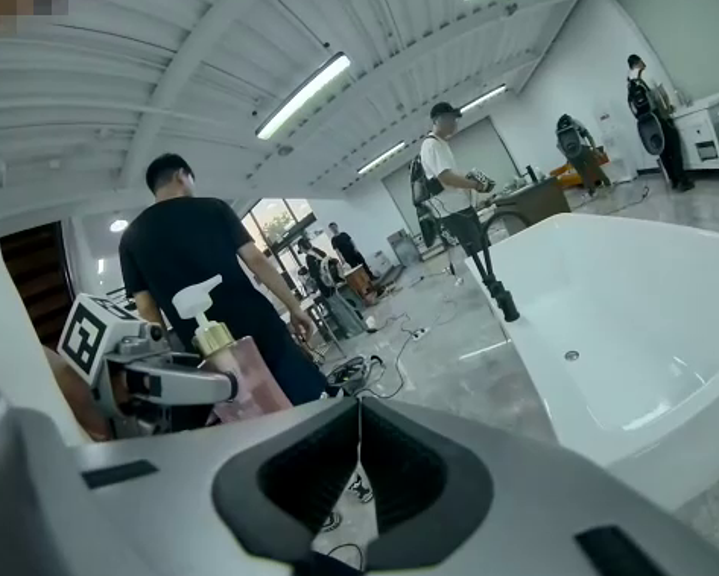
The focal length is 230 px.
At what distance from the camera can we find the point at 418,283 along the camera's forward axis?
149.67 inches

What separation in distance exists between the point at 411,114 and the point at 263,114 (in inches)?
121.92

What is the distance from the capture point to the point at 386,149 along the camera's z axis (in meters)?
4.520

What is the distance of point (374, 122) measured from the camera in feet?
11.838

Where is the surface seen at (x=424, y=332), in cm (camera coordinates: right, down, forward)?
(62.2, 42.1, 211.6)

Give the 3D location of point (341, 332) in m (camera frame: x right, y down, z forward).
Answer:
(-0.269, 0.646, 3.322)

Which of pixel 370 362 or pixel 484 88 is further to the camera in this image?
pixel 484 88

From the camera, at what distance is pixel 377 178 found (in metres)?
4.906

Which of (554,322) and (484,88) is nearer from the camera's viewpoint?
(554,322)

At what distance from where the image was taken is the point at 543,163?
399.1 centimetres

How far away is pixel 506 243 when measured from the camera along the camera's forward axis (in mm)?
1294

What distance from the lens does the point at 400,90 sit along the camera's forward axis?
2906 millimetres

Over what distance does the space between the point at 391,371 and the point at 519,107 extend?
6263 mm

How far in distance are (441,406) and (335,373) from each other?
3.991ft

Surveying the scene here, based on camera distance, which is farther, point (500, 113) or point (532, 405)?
point (500, 113)

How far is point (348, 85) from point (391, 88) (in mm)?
814

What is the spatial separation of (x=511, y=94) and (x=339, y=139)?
14.130 ft

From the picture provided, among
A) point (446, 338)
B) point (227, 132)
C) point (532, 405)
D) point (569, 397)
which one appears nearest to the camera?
point (569, 397)

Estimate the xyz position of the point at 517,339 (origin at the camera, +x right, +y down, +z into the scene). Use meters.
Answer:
(0.413, 0.136, 0.521)

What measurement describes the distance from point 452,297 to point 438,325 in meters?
0.604

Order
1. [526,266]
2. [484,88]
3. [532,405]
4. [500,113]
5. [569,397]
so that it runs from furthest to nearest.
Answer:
[500,113] → [484,88] → [526,266] → [532,405] → [569,397]

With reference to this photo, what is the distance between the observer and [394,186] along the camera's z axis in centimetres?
491.6

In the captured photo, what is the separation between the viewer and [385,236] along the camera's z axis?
5060 mm
